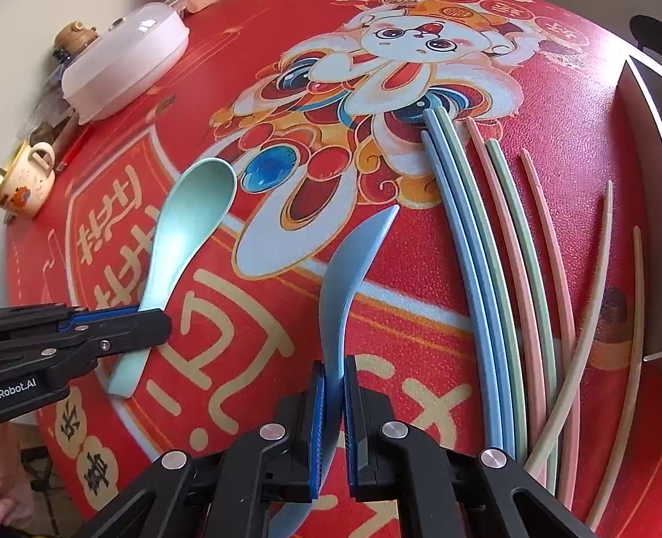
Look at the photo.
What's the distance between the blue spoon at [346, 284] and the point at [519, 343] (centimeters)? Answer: My estimate is 8 cm.
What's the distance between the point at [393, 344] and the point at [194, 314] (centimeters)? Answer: My estimate is 10 cm.
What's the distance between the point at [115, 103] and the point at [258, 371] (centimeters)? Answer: My estimate is 40 cm.
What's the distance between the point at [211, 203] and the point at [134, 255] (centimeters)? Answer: My estimate is 7 cm.
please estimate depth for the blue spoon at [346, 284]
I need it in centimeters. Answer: 11 cm or so.
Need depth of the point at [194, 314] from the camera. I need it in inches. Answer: It's about 6 in away.
